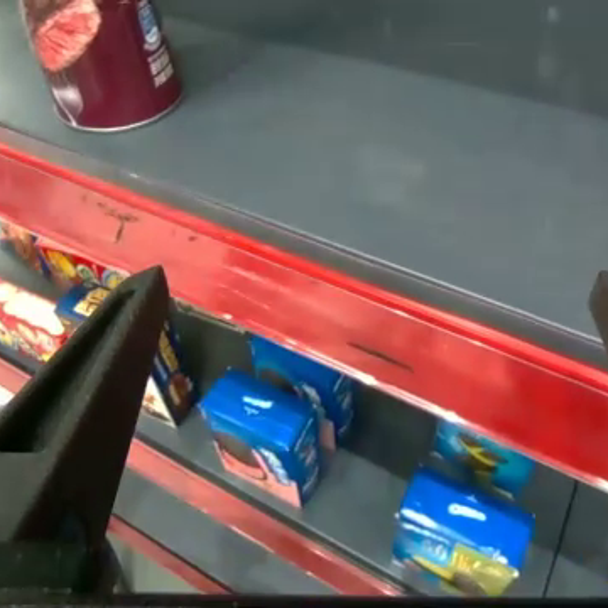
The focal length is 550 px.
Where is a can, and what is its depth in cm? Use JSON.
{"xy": [100, 44], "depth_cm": 24.3}
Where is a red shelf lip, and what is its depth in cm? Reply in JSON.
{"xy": [228, 509], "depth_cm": 59.3}
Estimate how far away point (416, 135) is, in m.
0.261
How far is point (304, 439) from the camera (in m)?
0.493
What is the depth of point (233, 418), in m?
0.486
